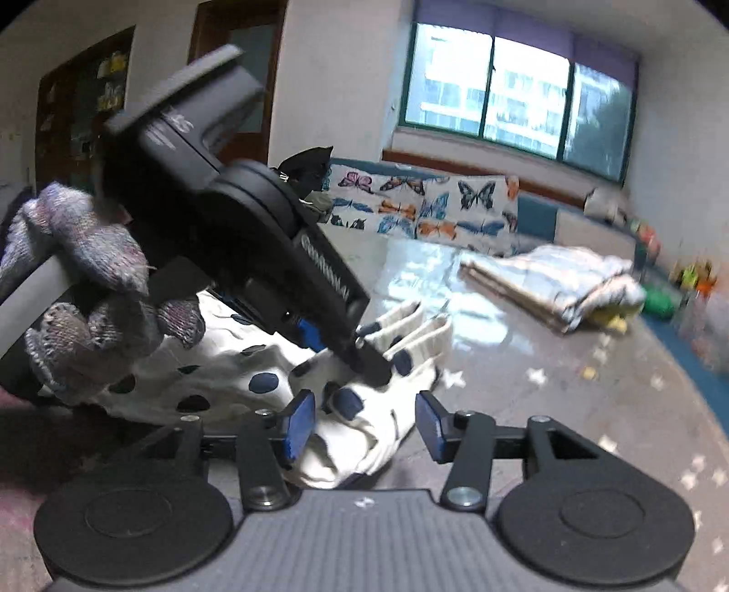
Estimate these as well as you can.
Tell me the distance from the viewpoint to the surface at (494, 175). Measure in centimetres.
228.0 centimetres.
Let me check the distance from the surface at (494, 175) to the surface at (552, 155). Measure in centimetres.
70.8 centimetres.
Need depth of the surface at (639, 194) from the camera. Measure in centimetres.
197.4 centimetres.
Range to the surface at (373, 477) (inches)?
6.9 inches.
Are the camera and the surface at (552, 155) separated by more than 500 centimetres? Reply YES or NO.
NO.
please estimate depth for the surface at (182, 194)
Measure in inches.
4.1 inches.
